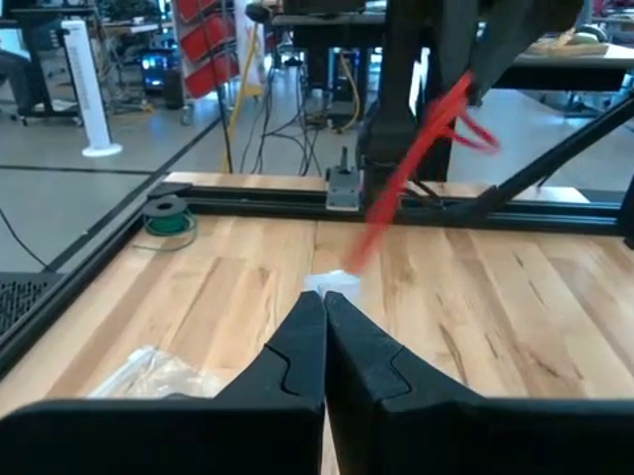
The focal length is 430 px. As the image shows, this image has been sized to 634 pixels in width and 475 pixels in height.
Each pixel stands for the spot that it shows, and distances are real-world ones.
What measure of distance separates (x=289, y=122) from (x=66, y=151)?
6.039 feet

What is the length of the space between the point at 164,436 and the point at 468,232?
2.161 ft

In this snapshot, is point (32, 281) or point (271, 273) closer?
point (271, 273)

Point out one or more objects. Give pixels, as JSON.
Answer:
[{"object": "red rubber band", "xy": [425, 143]}, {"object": "long strand", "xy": [394, 185]}]

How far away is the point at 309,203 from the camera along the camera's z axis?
693 millimetres

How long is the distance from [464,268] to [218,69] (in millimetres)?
3568

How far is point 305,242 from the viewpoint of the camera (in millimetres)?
615

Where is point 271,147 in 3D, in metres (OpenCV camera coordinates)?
(-0.354, -0.689, 3.255)

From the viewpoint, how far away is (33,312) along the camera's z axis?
0.43m

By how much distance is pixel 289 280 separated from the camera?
0.53 meters

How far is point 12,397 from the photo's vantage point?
35.8cm

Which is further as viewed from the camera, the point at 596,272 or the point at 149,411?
the point at 596,272

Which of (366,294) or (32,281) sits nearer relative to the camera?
(366,294)

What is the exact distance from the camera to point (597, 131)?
588 millimetres

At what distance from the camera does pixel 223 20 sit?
3.47 metres

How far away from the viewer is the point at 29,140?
3.57m

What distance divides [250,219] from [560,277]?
0.43 metres

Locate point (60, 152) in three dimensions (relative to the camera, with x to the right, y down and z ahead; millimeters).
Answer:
(-2078, -690, 3293)
